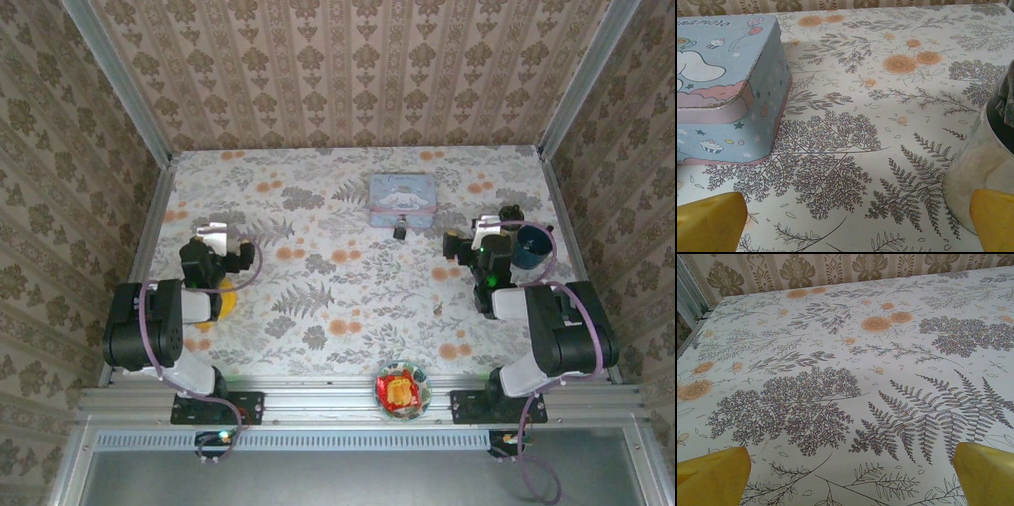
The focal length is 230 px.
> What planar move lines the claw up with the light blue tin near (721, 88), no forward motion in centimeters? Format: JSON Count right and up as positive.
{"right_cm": -9, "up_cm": 3}
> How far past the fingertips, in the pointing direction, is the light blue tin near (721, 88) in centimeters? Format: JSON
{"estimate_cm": 8}
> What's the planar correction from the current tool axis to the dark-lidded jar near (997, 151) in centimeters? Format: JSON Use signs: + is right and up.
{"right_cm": 7, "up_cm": 1}
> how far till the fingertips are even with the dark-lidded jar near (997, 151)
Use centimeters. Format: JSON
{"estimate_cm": 2}
